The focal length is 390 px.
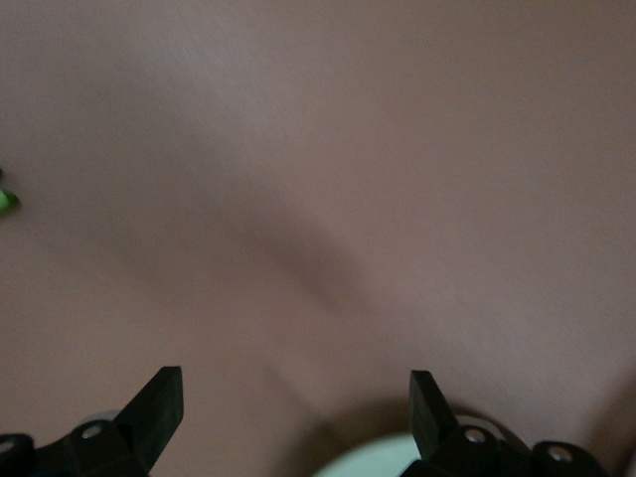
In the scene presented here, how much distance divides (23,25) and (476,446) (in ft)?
1.014

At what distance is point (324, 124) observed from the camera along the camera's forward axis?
0.227 meters

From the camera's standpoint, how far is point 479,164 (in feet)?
0.746

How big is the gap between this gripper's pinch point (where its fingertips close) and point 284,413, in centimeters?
8.7

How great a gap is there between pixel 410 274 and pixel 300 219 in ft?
0.244

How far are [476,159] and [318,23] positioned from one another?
0.402 ft

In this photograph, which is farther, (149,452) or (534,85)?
(534,85)

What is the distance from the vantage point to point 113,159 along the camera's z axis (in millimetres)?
231

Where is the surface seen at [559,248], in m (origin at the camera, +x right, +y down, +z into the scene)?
(0.144, 0.004, 0.230)

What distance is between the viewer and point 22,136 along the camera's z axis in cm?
23.0

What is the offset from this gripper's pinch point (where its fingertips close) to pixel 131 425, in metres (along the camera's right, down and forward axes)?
(-0.046, -0.008, -0.050)

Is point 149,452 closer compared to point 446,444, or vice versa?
point 446,444

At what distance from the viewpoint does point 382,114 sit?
227 millimetres

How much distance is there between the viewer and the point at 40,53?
22.7cm

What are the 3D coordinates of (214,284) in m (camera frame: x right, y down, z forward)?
(-0.065, 0.026, 0.235)

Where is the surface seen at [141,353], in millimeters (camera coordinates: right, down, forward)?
(-112, 69, 238)

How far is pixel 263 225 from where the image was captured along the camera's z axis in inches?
9.12

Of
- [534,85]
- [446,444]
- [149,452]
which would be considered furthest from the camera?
[534,85]

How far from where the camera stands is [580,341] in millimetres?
233

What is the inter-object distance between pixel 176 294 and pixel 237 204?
0.067m

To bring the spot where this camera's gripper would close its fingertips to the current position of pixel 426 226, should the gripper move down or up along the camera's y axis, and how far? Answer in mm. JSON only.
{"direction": "up", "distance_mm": 72}

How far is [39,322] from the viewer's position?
23.8 centimetres

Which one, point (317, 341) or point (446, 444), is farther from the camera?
point (317, 341)

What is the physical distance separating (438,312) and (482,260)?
1.60 inches

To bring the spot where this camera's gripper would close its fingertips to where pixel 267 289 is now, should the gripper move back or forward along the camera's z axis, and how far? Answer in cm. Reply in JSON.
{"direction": "forward", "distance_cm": 7.0}

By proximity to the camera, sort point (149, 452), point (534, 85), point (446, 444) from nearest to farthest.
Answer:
point (446, 444) → point (149, 452) → point (534, 85)

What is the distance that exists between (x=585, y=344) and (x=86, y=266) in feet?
1.014
